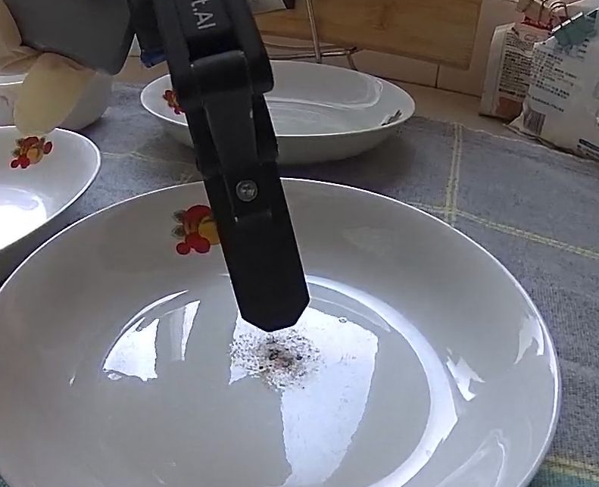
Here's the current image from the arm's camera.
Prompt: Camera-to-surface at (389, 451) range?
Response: 0.14 meters.

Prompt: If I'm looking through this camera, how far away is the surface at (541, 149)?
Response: 0.42 meters.

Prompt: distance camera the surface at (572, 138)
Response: 0.42 meters.

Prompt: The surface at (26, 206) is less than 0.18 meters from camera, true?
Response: Nope.

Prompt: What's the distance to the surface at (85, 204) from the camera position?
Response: 0.29 meters.

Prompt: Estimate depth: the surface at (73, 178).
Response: 0.28 meters.

